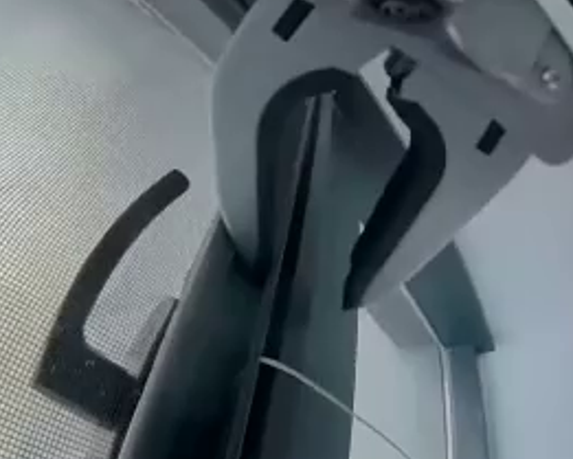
1. camera to point x=246, y=266 distance pls
Report lengths in meters. Reply in plain English.
About 0.134 meters from the camera.
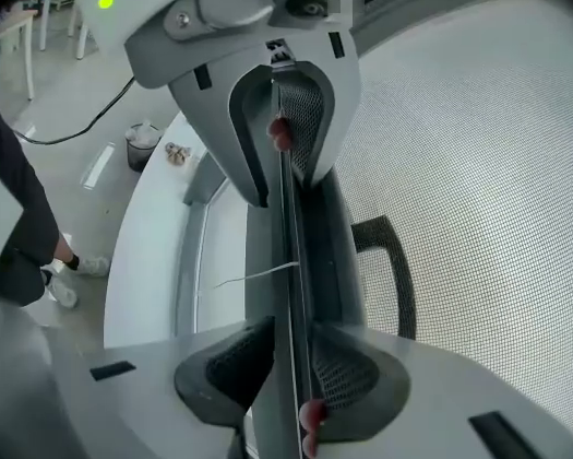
2. camera to point x=325, y=240 distance pls
Report lengths in meters. Reply in plain English.
About 0.114 meters from the camera.
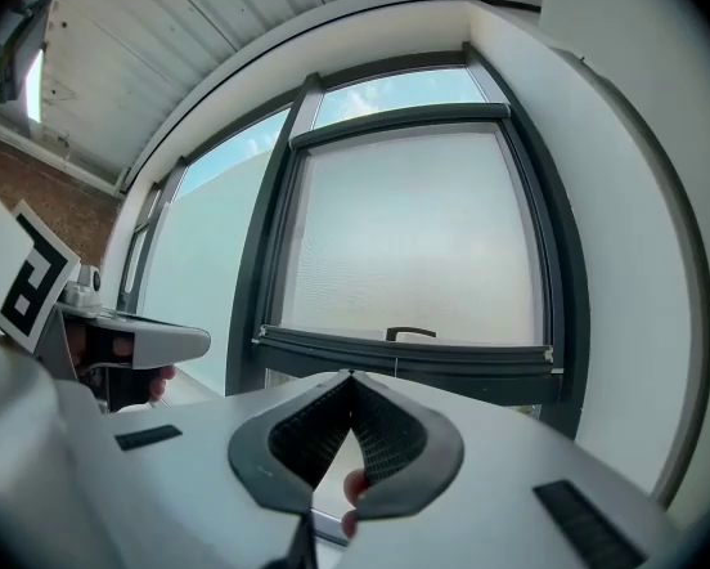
3. camera to point x=431, y=228 distance pls
Report lengths in meters. Reply in plain English.
About 0.532 meters from the camera.
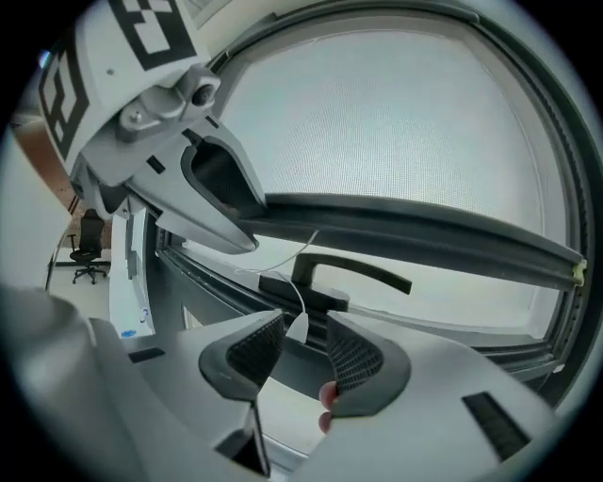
4. camera to point x=334, y=160 distance pls
Report lengths in meters. Reply in plain English.
About 0.185 meters from the camera.
